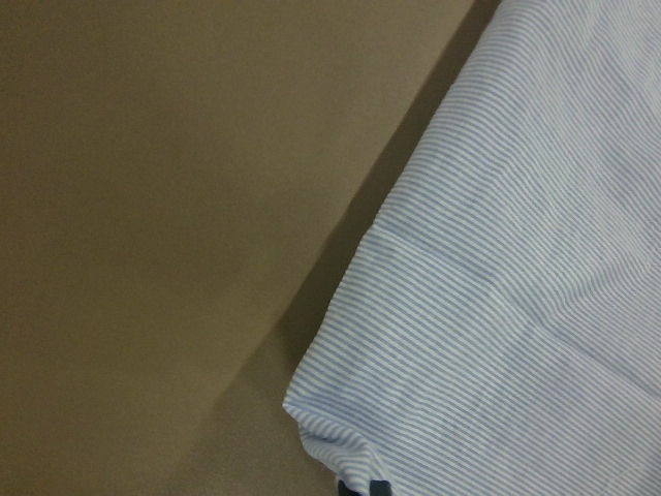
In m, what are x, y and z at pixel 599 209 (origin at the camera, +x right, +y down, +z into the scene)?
(0.131, -0.020, 0.235)

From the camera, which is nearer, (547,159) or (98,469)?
(98,469)

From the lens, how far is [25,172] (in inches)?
6.39

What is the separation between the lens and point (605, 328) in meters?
0.237

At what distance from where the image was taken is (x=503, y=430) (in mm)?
220

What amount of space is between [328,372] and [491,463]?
9.5 centimetres

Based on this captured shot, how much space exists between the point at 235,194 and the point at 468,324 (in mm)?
111

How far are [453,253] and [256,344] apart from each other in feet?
0.293

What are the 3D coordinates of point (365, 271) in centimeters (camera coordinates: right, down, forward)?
(1.4, 0.8, 19.4)

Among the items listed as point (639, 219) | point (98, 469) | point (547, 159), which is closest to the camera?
point (98, 469)

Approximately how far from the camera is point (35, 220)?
0.538 ft

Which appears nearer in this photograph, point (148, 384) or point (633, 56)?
point (148, 384)

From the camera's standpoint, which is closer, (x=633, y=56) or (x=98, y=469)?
(x=98, y=469)

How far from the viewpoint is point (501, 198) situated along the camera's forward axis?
0.208 metres

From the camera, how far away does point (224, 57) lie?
18.1 centimetres

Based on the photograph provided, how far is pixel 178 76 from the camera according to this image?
0.176 metres

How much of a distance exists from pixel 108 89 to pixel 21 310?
82 millimetres

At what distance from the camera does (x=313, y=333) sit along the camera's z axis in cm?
19.7

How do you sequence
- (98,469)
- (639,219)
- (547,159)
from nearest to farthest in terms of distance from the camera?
(98,469) → (547,159) → (639,219)

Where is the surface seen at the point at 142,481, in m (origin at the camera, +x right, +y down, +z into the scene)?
(-0.070, 0.086, 0.179)

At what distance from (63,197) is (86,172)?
0.012 metres

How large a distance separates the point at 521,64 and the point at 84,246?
0.637 ft

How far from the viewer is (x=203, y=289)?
0.182m
